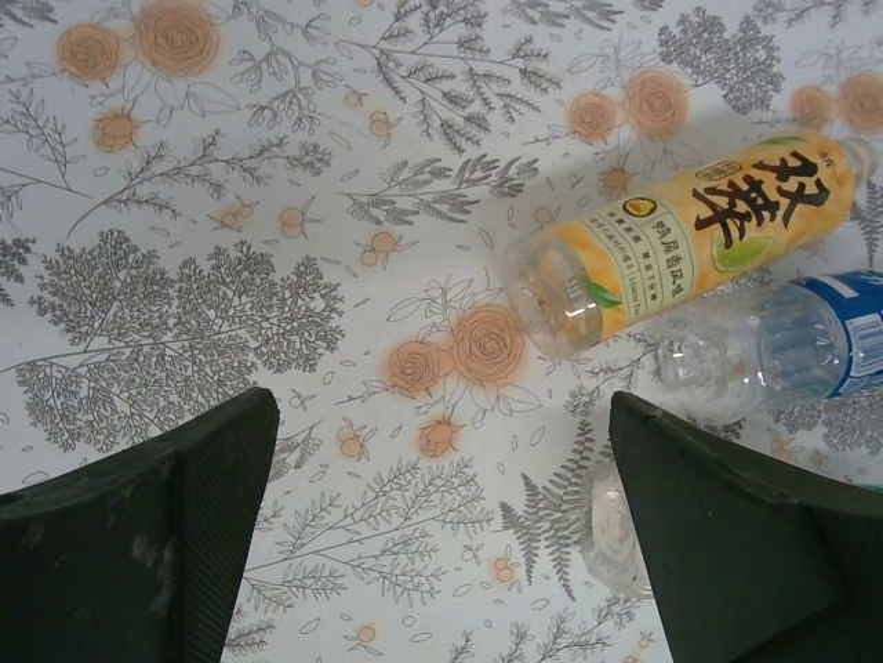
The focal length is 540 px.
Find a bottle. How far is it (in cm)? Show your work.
Pixel: (602, 270)
Opposite edges: (670, 181), (719, 283)
Apparent size = √((719 − 670)² + (283 − 181)²) = 113 px
Real size ≈ 5.5 cm
Distance = focal length × real size ÷ apparent size = 540 × 5.5 ÷ 113 = 26.3 cm
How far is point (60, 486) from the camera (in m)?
0.079
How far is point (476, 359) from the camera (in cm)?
29.2
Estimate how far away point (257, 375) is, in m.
0.272
